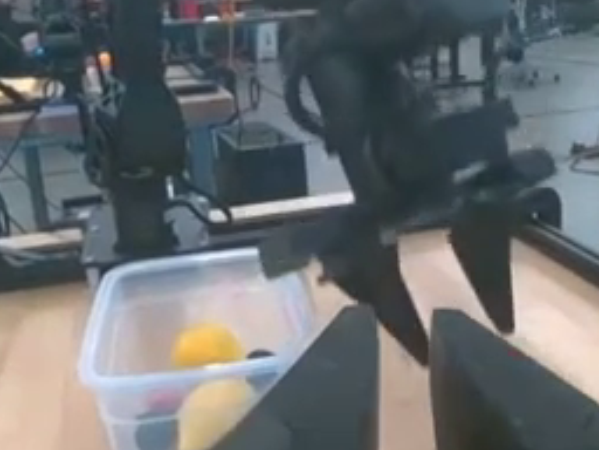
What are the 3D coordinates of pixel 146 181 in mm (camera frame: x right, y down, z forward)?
(-140, -40, 706)

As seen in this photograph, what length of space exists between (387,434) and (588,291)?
257 mm

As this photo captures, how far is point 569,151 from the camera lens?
13.587 feet

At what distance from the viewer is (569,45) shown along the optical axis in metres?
4.337

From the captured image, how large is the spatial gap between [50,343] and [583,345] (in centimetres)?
40.8

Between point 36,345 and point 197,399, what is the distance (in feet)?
0.987

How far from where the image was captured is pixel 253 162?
90.55 inches

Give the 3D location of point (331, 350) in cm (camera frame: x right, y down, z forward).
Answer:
(0.4, 1.5, 9.0)

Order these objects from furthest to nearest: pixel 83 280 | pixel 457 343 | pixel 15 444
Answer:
pixel 83 280, pixel 15 444, pixel 457 343

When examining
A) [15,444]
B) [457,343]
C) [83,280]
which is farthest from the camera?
[83,280]

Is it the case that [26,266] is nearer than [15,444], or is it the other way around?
[15,444]

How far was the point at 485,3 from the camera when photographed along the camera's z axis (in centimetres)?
39.3

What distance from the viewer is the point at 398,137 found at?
0.404 metres

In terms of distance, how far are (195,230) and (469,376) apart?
0.671 metres

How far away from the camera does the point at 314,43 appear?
43.1cm

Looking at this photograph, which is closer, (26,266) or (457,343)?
(457,343)

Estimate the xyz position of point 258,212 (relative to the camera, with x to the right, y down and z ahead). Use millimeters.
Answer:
(-43, -14, 828)

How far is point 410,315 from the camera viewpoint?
0.424 m

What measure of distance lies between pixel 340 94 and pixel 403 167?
54mm

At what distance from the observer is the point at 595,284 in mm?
630

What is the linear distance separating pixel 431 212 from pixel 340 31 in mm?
112

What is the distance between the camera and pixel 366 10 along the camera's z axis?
40.5 cm
